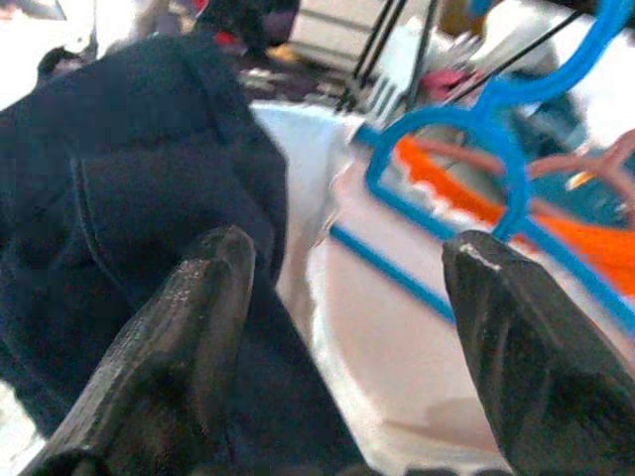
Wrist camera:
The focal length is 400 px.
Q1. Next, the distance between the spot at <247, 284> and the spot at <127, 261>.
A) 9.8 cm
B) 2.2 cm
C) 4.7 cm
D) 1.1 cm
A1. C

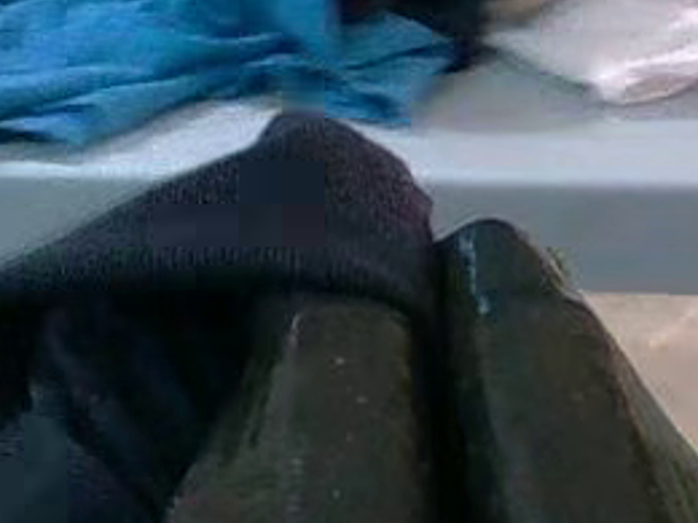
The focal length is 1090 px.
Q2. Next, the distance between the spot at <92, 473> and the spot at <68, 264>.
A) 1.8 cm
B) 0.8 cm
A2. A

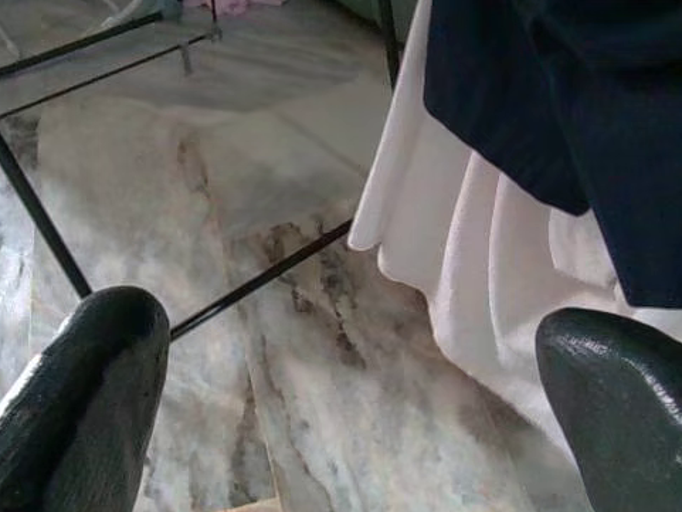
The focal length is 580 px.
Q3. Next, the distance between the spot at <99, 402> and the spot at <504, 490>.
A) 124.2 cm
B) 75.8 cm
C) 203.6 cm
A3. B

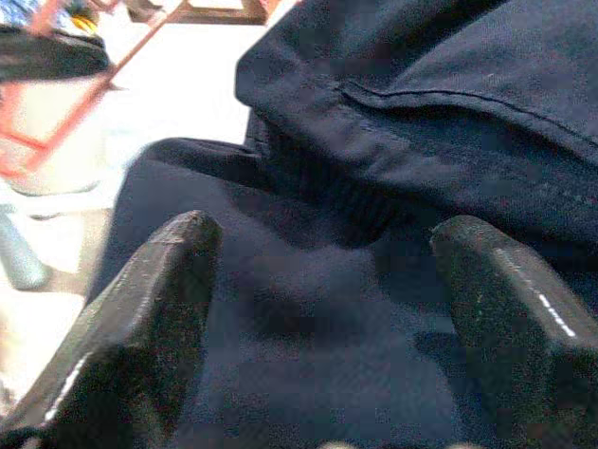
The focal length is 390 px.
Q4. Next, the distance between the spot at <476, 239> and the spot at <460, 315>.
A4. 1.8 cm

